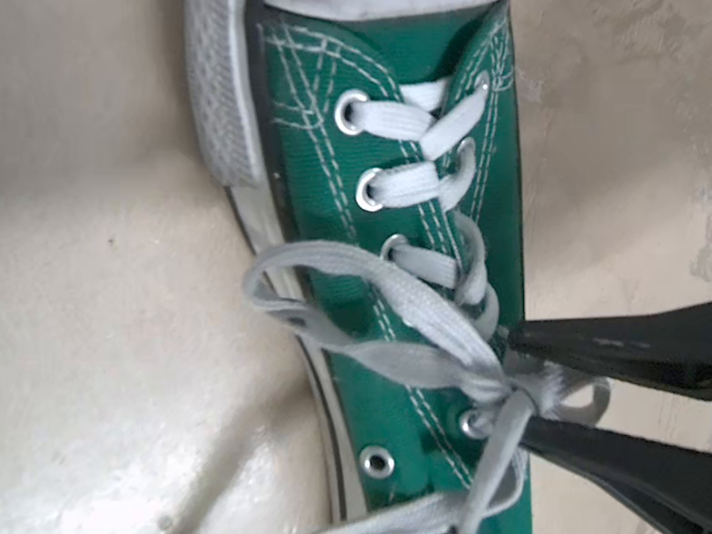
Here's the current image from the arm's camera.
What distance is pixel 441,311 from the camera at (cm)? Just the number. -> 13.4
Identify the one closer to the camera: pixel 573,31 or pixel 422,148. -> pixel 422,148
how far away is pixel 404,488 from the camera in this shot
In cm, please. Just the number. -> 15.8
Looking at this photo, would you say pixel 5,290 is nearer to the camera than pixel 230,271? True or false? -> True.
From where this photo was taken, how far away is pixel 396,217 (cm)? Just the number. -> 14.7
